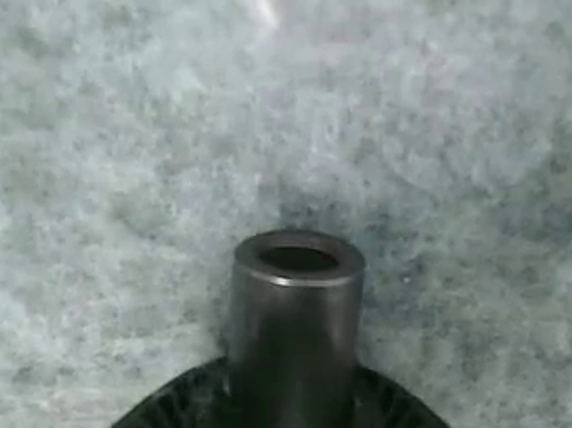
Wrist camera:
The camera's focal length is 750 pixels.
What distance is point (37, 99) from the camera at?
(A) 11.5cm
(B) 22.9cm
A
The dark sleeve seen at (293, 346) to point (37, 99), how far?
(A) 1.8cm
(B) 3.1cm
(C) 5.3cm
C
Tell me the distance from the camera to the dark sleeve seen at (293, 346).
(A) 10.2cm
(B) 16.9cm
A
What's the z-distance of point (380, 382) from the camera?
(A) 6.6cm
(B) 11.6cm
B
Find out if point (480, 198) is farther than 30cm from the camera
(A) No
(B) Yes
A
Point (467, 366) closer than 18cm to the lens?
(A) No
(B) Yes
B
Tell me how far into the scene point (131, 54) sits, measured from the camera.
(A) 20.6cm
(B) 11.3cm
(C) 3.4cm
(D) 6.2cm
B
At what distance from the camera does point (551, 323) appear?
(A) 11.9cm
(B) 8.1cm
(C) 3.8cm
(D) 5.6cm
A
